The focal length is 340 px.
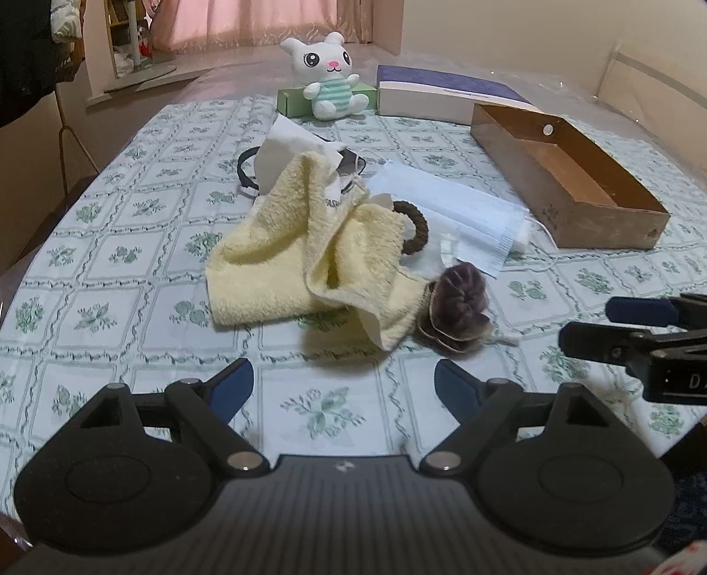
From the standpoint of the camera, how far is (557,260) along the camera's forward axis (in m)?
0.332

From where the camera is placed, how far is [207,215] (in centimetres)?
34.9

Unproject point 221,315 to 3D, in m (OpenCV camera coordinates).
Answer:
(-0.099, 0.021, 0.241)

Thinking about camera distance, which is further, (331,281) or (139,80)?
(139,80)

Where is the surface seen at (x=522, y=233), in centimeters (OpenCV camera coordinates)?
(17.8, -5.6, 32.2)

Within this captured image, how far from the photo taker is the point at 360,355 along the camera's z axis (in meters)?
0.244

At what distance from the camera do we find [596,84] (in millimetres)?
1286

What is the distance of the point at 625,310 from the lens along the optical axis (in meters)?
0.182

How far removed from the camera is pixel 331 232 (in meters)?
0.229

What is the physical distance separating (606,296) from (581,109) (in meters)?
1.107

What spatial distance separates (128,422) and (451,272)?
8.64 inches

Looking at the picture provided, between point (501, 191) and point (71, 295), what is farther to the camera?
point (501, 191)

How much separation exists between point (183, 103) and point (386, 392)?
78.1cm

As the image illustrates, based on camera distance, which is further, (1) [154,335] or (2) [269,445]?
(1) [154,335]

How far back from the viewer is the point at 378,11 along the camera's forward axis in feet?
4.629

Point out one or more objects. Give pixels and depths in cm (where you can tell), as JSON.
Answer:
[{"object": "brown cardboard box", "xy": [567, 174], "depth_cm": 48.5}, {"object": "table", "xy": [104, 284], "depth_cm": 27.1}, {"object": "crumpled yellow towel", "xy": [272, 261], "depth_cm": 29.0}, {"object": "brown hair tie", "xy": [420, 230]}, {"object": "small green box", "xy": [292, 99], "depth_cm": 56.1}, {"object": "dark purple scrunchie", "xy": [458, 306], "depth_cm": 23.4}]

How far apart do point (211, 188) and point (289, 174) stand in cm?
17.1

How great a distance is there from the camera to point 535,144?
1.858ft
